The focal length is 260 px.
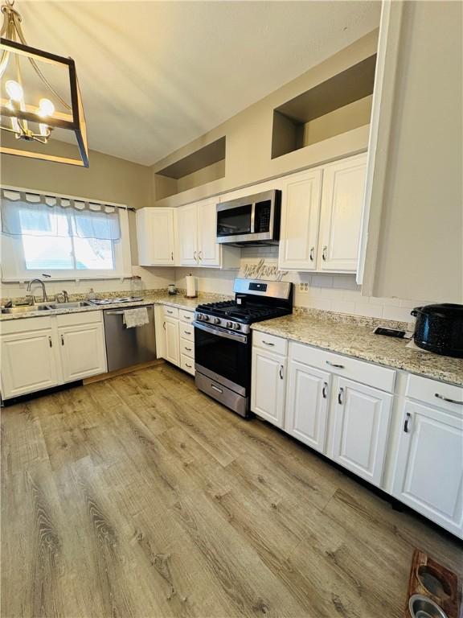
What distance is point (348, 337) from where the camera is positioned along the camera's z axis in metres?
1.83

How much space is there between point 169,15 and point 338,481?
3.16 metres

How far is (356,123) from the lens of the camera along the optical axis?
2.08 metres

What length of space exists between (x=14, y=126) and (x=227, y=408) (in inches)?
105

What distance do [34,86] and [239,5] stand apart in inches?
74.3

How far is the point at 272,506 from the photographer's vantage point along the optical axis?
160cm

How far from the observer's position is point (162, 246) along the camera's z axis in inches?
143

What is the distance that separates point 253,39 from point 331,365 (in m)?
2.21

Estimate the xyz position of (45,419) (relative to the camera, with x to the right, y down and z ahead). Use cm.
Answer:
(-173, 103, 241)

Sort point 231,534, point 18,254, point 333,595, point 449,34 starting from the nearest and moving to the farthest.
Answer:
point 449,34 → point 333,595 → point 231,534 → point 18,254

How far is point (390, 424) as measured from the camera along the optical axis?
59.6 inches

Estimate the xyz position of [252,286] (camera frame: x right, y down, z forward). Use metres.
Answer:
(0.23, -0.24, 2.83)

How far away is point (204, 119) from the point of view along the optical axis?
2.63 metres

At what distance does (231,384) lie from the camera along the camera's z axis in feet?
8.09

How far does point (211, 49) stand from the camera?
1.78m

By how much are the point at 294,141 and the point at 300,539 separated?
9.94 ft

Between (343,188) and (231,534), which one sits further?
(343,188)

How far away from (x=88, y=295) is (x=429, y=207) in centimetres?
378

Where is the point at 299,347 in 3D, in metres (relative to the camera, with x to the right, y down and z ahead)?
(0.50, 0.28, 1.91)

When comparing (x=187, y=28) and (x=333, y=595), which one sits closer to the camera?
(x=333, y=595)

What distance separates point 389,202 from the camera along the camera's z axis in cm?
38

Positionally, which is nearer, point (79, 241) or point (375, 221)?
point (375, 221)

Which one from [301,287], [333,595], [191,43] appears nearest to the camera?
[333,595]
